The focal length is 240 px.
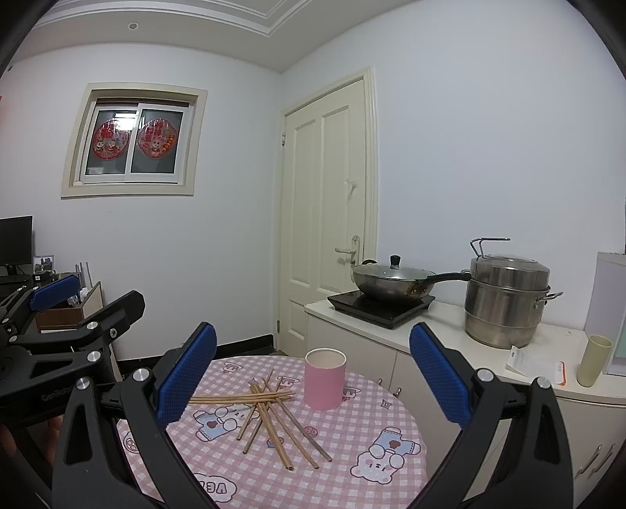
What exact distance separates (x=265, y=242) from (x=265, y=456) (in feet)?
5.709

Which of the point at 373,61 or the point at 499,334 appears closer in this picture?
the point at 499,334

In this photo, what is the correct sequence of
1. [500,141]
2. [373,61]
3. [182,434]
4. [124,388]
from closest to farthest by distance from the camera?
[124,388], [182,434], [500,141], [373,61]

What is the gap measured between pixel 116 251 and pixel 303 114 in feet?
5.477

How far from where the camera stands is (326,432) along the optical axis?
13.66 inches

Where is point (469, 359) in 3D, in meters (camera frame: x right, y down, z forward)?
(0.383, 0.253, 0.458)

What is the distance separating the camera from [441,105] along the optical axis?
2.780 feet

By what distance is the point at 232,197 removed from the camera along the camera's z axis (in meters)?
1.727

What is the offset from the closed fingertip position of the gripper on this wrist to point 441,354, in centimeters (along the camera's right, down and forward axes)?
(5.0, 0.3, -4.9)

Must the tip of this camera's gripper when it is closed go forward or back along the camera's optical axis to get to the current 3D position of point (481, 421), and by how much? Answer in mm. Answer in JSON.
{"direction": "back", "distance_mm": 85}

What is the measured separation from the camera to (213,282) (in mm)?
1693

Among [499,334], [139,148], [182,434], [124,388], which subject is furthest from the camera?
[139,148]

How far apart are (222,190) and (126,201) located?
2.396 ft

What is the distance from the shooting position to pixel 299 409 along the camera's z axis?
41.5 cm

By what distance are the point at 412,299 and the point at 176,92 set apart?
6.513 feet

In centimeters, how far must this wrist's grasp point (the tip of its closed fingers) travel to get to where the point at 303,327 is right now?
167.4

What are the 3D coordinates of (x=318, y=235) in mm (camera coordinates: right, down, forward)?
(41, -126, 1549)

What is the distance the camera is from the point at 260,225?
189.4 cm

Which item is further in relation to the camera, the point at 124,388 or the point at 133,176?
the point at 133,176

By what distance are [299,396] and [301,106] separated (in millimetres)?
1857

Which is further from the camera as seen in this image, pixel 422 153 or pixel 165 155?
pixel 165 155

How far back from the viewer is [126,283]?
1276mm

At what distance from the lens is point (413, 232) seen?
3.425ft

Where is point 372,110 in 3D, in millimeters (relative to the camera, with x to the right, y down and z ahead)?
(335, -803, 1145)

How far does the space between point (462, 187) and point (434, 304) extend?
50.4 cm

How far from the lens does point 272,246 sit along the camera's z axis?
1.984 meters

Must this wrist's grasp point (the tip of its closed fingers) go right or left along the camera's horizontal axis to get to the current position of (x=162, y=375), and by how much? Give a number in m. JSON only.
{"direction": "left", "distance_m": 0.056}
